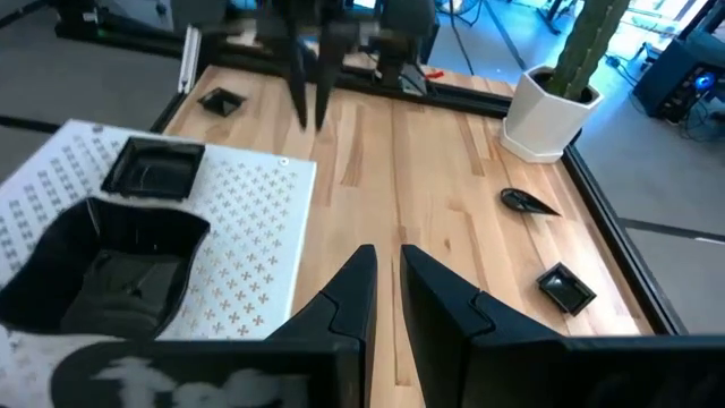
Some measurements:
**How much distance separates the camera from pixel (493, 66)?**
~3.104 m

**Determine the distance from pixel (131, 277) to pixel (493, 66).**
~3.348 m

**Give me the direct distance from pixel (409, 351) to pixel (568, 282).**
~0.257 m

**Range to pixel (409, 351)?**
~0.408 m

